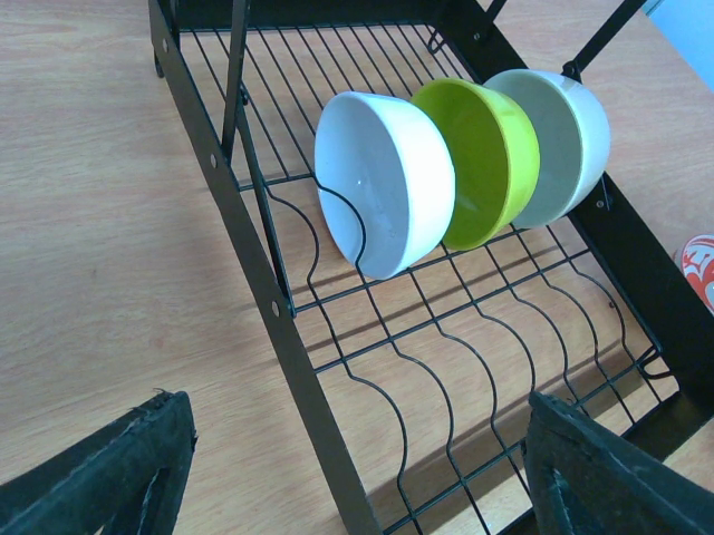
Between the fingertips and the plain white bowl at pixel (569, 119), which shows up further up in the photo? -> The plain white bowl at pixel (569, 119)
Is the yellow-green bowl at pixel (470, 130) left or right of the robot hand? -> Right
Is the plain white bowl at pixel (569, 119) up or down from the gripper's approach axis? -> Up
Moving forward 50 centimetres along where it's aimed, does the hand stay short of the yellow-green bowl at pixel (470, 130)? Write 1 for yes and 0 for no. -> 0
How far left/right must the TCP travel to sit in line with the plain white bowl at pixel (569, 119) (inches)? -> 5.3 inches right
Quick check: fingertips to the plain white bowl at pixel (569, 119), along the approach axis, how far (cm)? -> Around 22.3 centimetres
